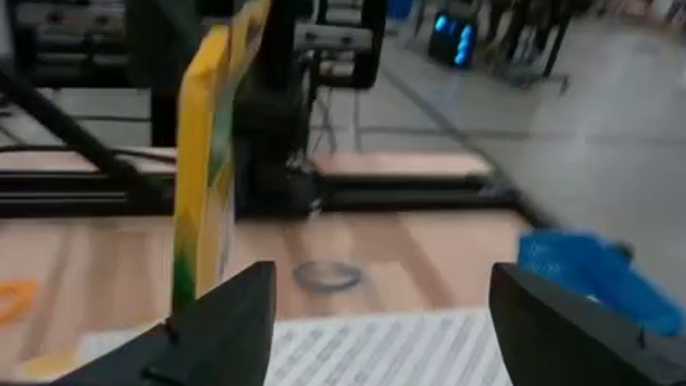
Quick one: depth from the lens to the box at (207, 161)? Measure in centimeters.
about 15 cm
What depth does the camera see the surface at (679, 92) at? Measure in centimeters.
about 536 cm
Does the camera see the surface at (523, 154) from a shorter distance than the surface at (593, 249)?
nope
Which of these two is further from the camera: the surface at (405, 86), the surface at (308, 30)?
the surface at (405, 86)
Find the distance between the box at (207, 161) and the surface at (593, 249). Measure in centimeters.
about 57 cm
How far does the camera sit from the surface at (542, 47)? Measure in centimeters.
about 518 cm
